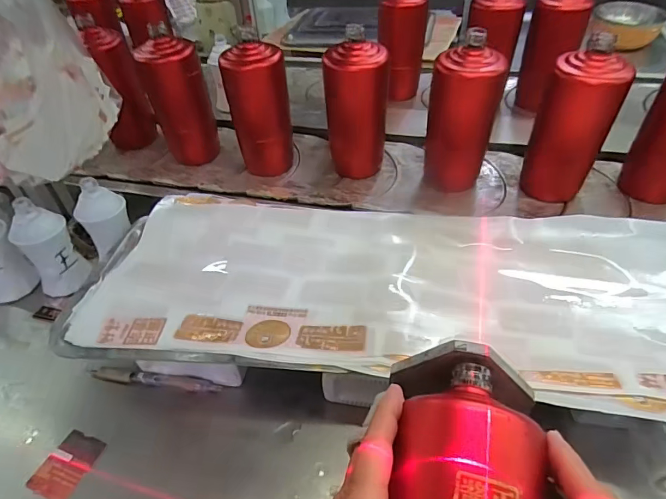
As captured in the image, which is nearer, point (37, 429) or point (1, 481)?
point (1, 481)

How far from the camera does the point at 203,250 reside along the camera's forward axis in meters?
0.47

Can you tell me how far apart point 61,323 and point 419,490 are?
1.155ft

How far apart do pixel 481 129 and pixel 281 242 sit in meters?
0.29

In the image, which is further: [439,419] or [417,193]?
[417,193]

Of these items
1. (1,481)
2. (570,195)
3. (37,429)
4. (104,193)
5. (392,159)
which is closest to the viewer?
(1,481)

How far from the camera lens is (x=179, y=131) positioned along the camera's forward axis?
0.62m

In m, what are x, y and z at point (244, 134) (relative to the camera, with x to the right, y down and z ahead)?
(-0.125, -0.162, 0.593)

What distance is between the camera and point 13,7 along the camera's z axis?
34.7 centimetres

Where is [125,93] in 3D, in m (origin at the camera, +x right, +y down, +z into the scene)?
(-0.328, -0.245, 0.664)

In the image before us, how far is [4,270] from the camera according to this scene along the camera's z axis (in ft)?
1.58

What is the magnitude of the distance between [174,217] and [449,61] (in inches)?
14.58

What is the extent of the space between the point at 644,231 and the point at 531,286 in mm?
151

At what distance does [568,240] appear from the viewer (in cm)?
45.4

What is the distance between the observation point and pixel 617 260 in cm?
43.4

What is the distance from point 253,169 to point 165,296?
265mm

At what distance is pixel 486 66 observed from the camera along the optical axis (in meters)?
0.48

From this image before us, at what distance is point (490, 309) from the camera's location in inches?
15.32

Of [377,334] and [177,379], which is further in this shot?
[177,379]

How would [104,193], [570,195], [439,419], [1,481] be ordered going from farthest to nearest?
[570,195]
[104,193]
[1,481]
[439,419]

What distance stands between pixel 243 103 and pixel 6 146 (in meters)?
0.27

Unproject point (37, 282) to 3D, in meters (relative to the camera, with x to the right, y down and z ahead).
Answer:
(-0.359, 0.040, 0.512)

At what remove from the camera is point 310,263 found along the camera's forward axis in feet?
1.47
